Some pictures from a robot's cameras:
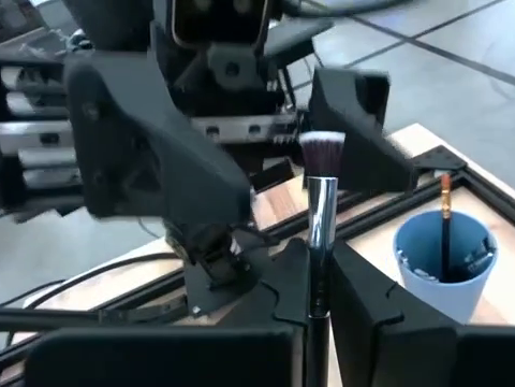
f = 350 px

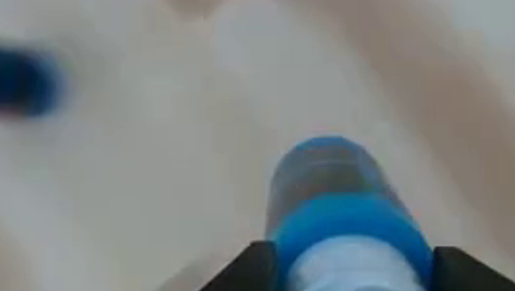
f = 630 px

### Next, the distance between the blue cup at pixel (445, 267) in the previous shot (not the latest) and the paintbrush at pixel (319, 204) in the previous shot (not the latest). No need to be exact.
0.30 meters

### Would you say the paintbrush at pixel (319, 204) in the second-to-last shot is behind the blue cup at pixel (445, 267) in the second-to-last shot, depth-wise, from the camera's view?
no

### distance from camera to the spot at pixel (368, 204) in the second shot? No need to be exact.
0.11 meters

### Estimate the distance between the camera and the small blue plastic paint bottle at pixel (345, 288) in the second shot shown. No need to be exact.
0.09 meters

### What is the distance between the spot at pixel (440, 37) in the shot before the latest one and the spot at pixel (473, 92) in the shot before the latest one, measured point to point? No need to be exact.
0.94 meters

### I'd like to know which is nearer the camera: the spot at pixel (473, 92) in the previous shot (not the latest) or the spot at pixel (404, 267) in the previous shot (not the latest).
the spot at pixel (404, 267) in the previous shot (not the latest)

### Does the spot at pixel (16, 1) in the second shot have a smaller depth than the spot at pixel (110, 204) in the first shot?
no

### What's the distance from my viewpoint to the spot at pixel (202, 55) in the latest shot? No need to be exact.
0.28 meters

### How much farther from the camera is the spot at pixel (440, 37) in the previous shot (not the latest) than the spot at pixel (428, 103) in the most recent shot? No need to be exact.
2.50 meters

